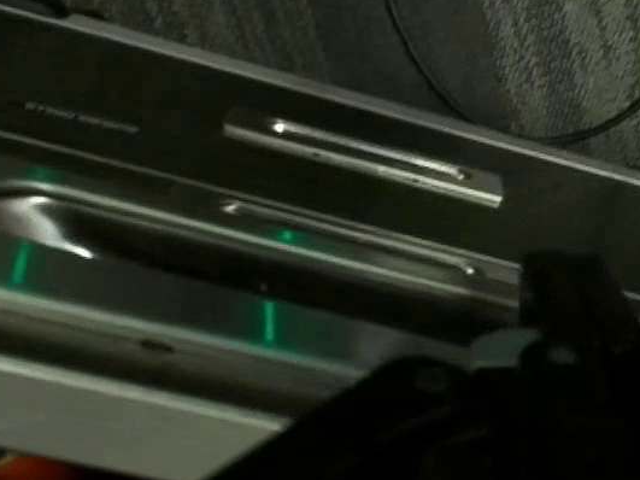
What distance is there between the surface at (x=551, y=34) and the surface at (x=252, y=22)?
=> 0.33 metres.
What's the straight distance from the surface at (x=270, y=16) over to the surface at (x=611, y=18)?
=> 0.37 metres.
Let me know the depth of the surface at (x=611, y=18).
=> 0.95 metres.
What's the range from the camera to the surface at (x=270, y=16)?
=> 0.99 metres.
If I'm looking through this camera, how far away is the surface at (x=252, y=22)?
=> 0.99 metres.
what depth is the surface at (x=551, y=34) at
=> 0.96 metres.
